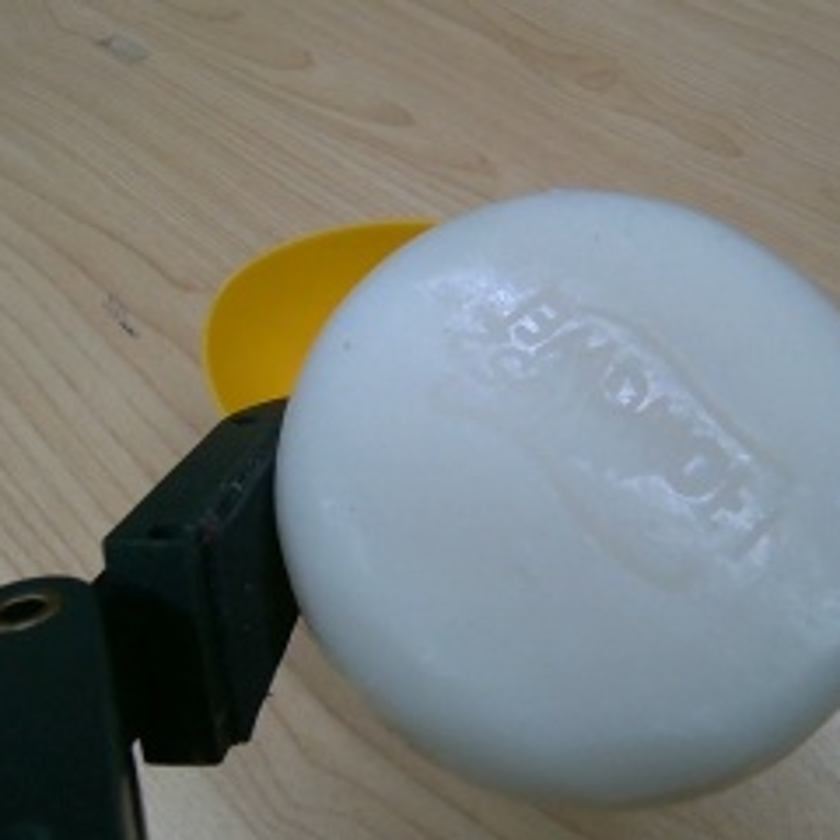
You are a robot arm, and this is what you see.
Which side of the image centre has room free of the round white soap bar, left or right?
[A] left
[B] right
A
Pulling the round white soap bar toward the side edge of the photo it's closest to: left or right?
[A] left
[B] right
B
